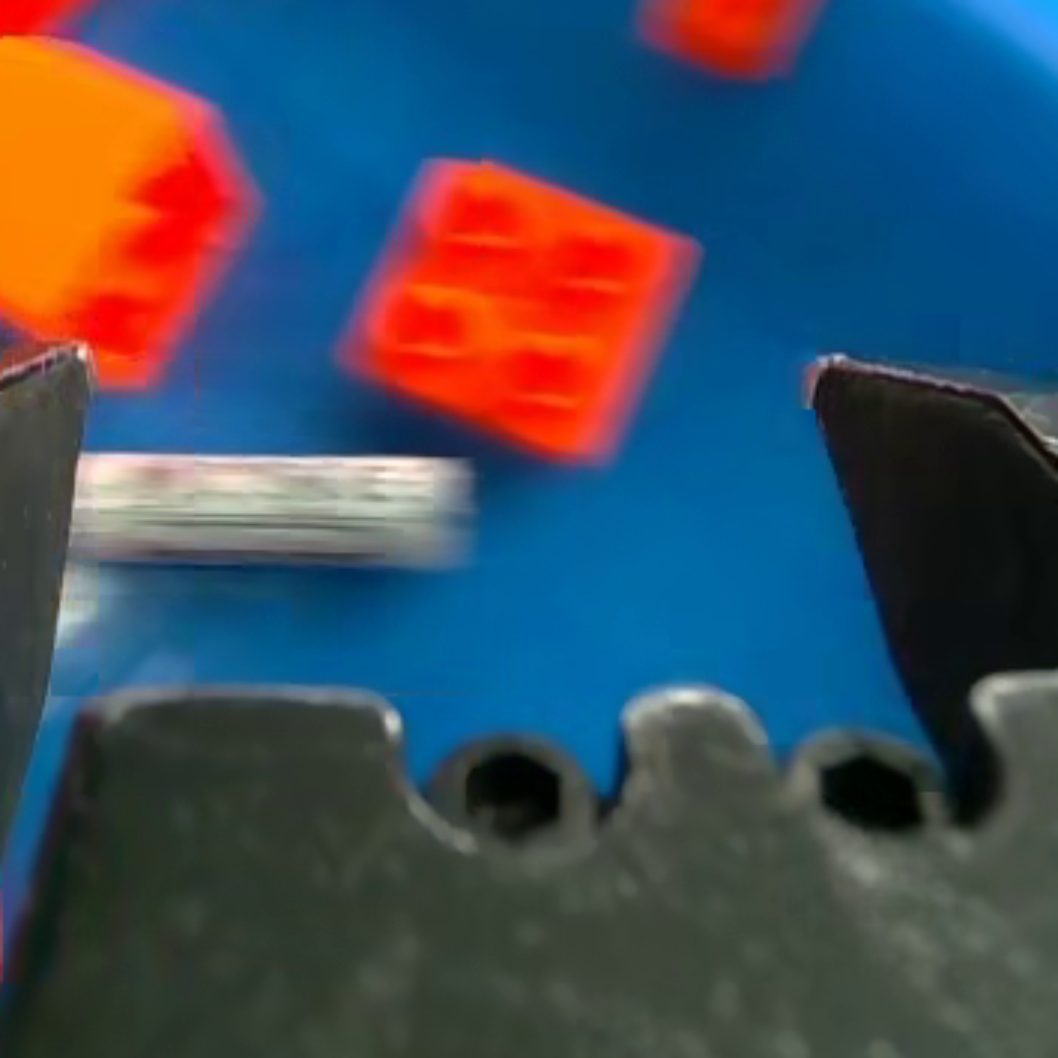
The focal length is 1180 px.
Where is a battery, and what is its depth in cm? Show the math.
Pixel: (141, 509)
Edge pixels: (271, 564), (272, 460)
Size in pixels = √((272 − 271)² + (564 − 460)²) = 104 px
Actual size ≈ 1.2 cm
Distance from the camera = focal length × actual size / size in pixels = 1180 × 1.2 / 104 = 13.6 cm
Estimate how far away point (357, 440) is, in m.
0.145
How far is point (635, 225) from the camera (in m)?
0.140
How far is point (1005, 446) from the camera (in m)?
0.073
